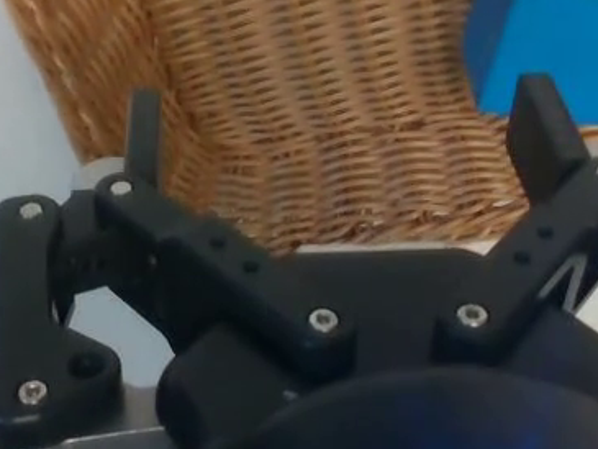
Find which of the surface at (x=449, y=238) and the blue cube at pixel (x=556, y=20) lies farther from the camera. The surface at (x=449, y=238).
As seen in the photo, which lies farther from the camera: the surface at (x=318, y=145) or the surface at (x=495, y=54)? The surface at (x=318, y=145).
The surface at (x=45, y=35) is it farther from camera than the surface at (x=269, y=163)? No.
Tell me the distance from the viewpoint to the surface at (x=353, y=204). Approximately 17.1 inches.
I want to know how far the surface at (x=321, y=72) is from the camera. Approximately 16.5 inches.
Distance from the surface at (x=353, y=204) to the blue cube at pixel (x=556, y=20)? Approximately 4.8 inches.
